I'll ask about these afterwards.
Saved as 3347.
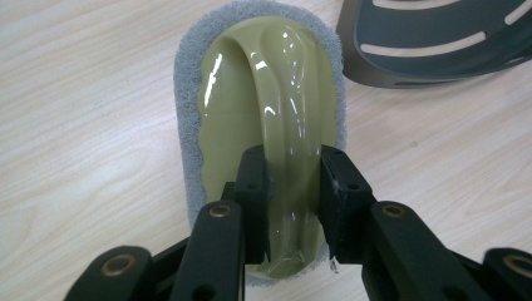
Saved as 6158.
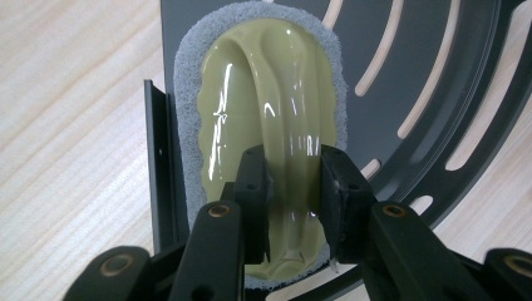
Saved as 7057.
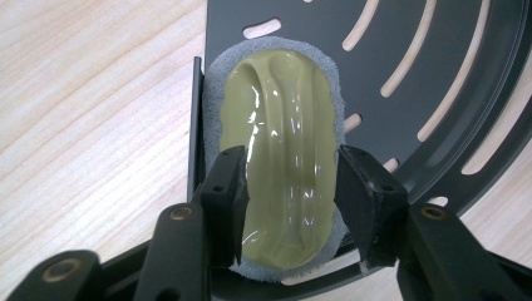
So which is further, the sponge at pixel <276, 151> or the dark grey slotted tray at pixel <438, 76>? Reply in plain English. The dark grey slotted tray, I'd say.
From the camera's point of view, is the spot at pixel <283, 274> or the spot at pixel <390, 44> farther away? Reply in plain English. My answer is the spot at pixel <390, 44>.
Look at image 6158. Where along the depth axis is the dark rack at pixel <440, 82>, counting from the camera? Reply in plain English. That's 0.179 metres.
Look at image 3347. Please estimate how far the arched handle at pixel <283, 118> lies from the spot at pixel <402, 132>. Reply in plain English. Straight line: 0.184 metres.
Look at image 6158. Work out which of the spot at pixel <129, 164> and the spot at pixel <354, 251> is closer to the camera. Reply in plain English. That would be the spot at pixel <354, 251>.
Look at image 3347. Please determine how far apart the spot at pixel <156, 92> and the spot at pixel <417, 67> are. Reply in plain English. That's roughly 0.218 metres.
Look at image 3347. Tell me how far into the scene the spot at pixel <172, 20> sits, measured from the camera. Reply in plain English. Depth: 0.210 metres.
